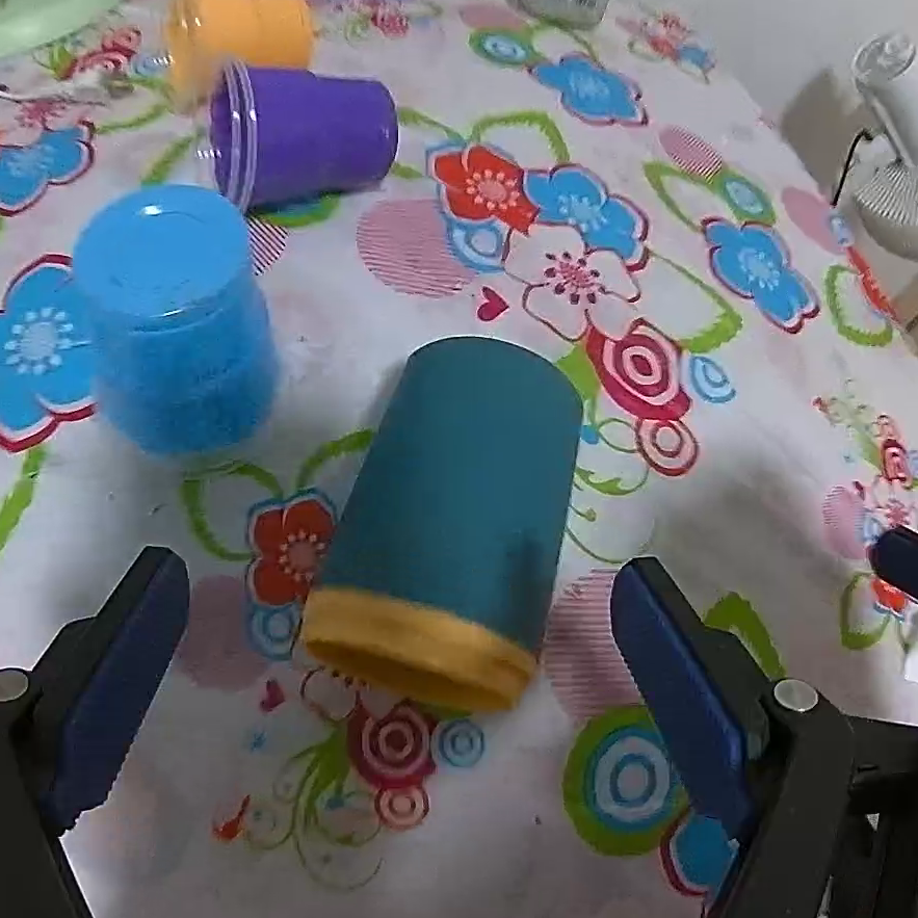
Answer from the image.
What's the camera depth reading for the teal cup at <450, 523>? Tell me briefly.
0.161 metres from the camera.

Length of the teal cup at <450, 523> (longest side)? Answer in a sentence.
It's about 0.112 metres long.

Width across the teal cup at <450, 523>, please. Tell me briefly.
0.062 metres, roughly.

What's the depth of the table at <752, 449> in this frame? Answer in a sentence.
It's 0.253 metres away.

